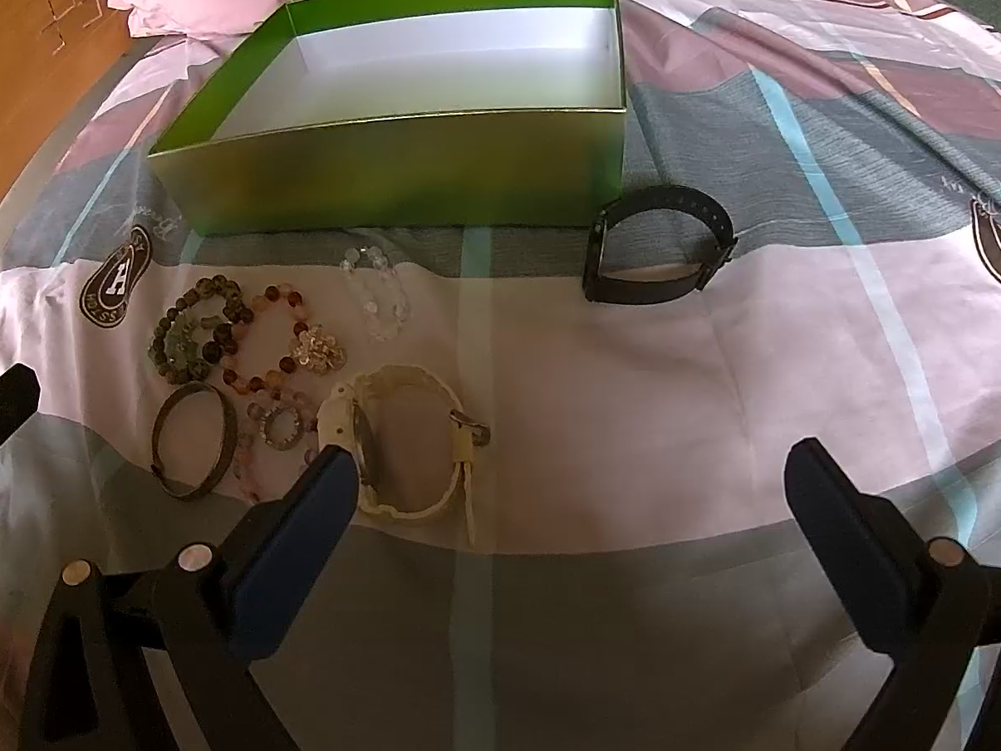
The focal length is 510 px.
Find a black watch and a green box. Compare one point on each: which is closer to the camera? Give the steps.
Black watch: at (666, 196), depth ≈ 25.7 cm
Green box: at (454, 99), depth ≈ 33.7 cm
Compare the depths: 25.7 < 33.7
Answer: black watch
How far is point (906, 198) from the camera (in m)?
0.27
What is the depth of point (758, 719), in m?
0.13
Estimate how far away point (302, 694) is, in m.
0.13
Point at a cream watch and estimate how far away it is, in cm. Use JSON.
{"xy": [343, 418], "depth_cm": 16.8}
